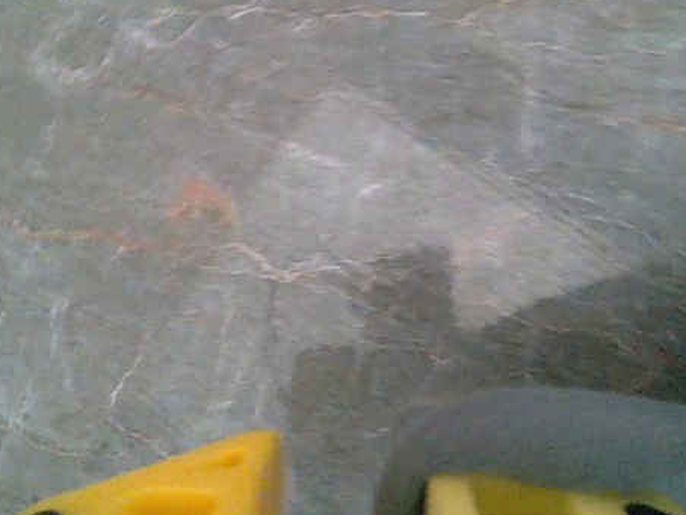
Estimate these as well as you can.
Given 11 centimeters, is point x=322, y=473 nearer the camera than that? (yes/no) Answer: No
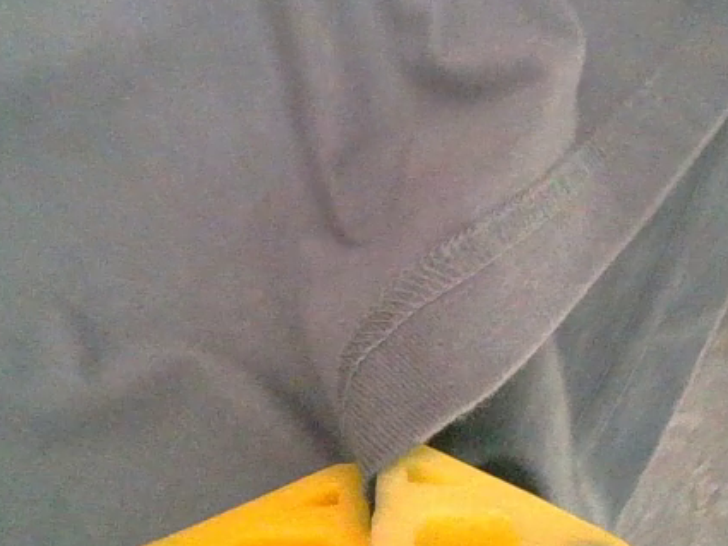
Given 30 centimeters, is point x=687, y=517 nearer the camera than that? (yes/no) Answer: Yes
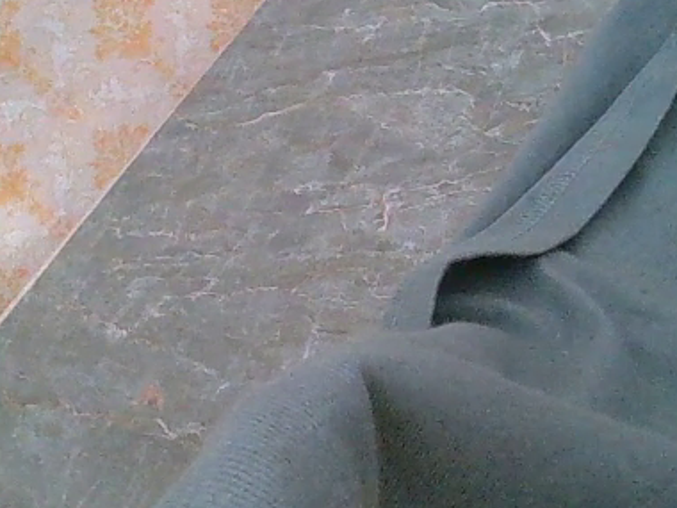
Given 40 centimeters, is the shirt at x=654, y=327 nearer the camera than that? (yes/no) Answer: Yes
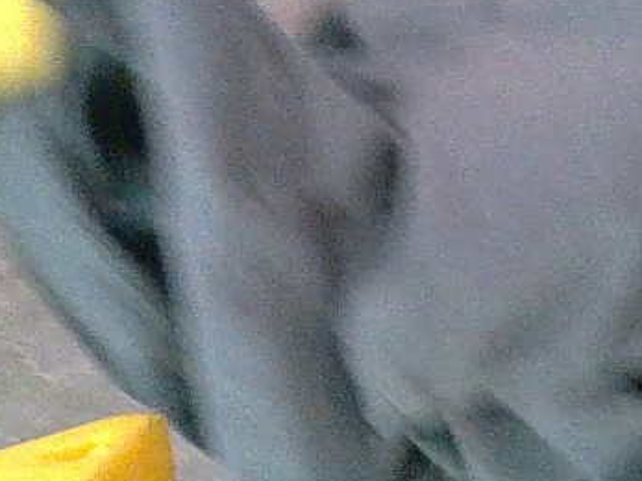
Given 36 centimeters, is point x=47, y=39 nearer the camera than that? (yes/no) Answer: Yes
